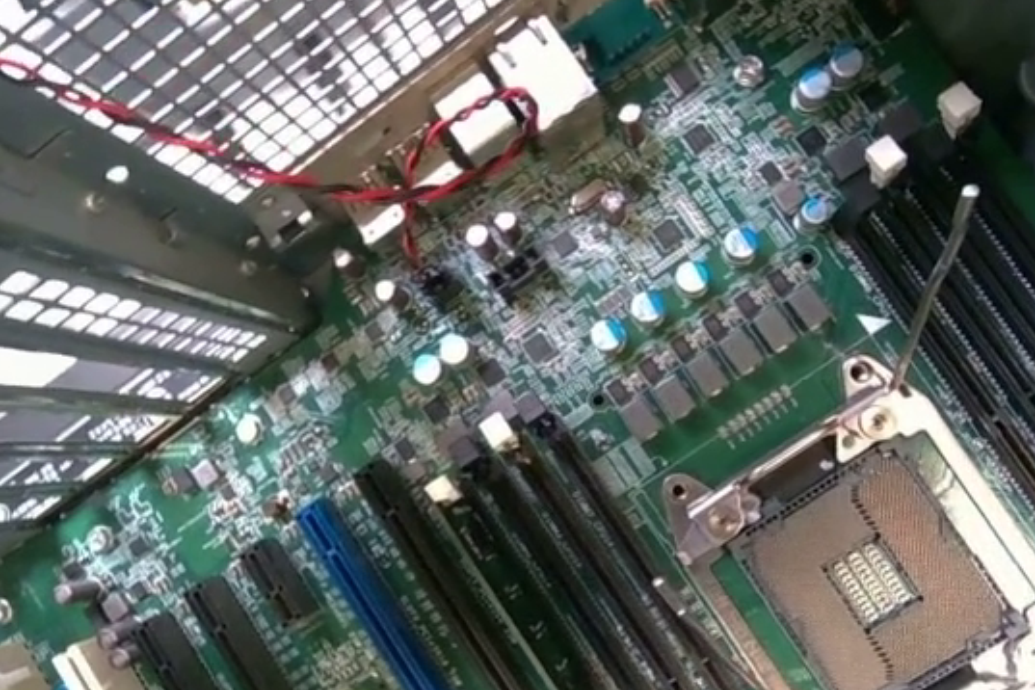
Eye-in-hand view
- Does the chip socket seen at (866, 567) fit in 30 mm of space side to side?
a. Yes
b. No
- b.
